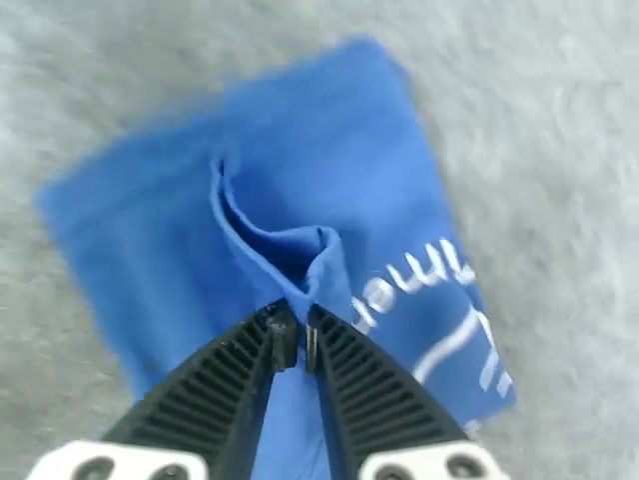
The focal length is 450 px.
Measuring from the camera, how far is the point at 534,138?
19.5 cm

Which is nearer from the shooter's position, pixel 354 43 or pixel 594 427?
pixel 354 43

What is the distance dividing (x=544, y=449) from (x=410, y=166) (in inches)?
6.38

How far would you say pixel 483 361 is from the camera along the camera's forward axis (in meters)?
0.202

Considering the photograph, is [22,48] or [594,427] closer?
[22,48]

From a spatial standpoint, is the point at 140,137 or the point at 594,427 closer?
the point at 140,137

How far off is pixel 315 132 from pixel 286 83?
21 mm

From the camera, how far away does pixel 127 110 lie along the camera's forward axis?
0.560 ft

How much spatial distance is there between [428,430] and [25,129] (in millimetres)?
173

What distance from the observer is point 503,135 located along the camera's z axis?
19.3 centimetres

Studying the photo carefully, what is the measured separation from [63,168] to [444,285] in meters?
0.158

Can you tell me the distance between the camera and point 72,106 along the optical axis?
16.8 cm

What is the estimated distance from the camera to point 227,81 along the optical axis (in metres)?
0.173

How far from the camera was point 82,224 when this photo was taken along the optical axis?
17.4 centimetres

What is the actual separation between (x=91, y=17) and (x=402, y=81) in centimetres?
11.8

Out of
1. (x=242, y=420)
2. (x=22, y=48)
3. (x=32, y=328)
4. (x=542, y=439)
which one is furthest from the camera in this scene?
(x=542, y=439)

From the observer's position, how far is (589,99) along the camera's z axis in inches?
7.66

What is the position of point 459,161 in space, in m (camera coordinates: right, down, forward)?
(0.056, -0.034, 0.192)

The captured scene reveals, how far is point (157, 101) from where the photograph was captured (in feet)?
0.562

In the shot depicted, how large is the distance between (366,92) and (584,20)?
0.097m

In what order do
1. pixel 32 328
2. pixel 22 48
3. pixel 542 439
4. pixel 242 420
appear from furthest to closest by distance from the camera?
pixel 542 439
pixel 32 328
pixel 22 48
pixel 242 420

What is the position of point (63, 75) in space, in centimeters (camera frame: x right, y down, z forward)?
(-9.7, -6.0, 16.5)

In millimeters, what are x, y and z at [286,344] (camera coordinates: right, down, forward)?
(-12, 28, 121)
